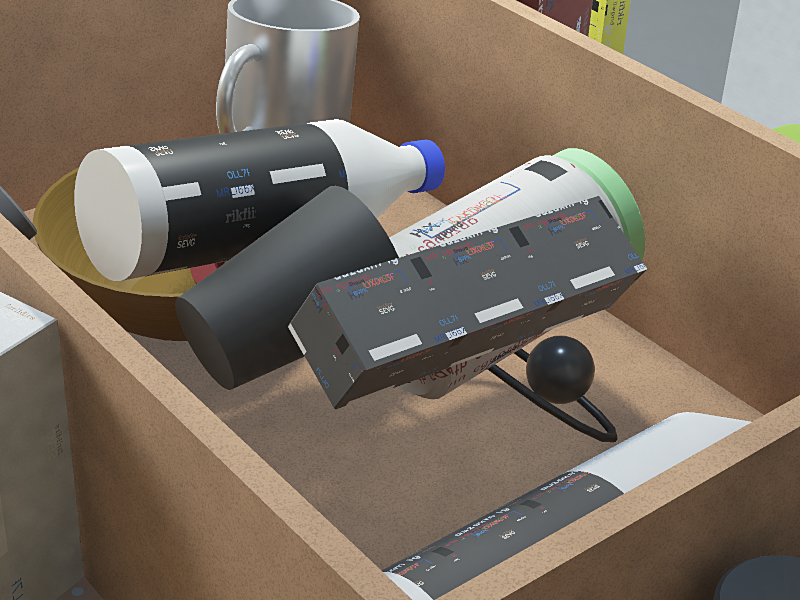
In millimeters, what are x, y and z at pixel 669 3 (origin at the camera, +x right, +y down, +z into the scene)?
(628, -691, 3498)

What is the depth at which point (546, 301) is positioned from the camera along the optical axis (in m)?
0.719

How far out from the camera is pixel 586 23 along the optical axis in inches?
45.91

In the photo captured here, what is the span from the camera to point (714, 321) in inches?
35.38

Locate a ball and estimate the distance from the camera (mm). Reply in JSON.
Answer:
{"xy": [560, 369], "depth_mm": 851}

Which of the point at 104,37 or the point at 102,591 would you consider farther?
the point at 104,37

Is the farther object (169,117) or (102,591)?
(169,117)

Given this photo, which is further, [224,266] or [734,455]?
[224,266]

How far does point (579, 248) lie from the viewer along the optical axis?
746mm

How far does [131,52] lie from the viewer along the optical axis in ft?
3.403

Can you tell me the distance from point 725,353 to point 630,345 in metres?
0.067

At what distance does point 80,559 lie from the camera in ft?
2.469

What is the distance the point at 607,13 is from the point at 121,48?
0.410 meters

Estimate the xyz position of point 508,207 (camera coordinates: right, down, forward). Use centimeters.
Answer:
(5.8, -4.9, 80.2)

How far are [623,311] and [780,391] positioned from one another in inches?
4.95

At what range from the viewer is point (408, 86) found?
41.92 inches

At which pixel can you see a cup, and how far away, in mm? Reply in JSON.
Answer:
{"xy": [276, 285], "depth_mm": 721}

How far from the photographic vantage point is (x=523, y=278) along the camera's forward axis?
2.365 ft

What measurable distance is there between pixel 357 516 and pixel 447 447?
7.8cm
